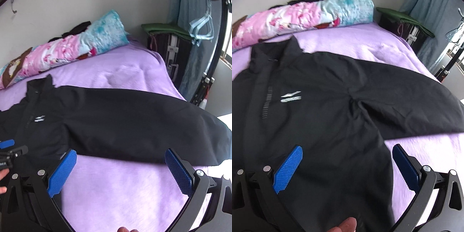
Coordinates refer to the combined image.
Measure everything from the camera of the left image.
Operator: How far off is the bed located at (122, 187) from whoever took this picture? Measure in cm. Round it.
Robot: 20 centimetres.
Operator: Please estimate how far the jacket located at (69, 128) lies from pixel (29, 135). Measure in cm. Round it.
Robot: 21 centimetres.
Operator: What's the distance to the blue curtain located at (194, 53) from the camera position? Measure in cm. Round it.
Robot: 49 centimetres.
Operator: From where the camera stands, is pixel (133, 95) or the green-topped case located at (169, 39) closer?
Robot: Pixel (133, 95).
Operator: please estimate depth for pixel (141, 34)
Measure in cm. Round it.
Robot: 83 centimetres.
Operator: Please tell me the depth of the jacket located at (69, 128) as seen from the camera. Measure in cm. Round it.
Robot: 32 centimetres.
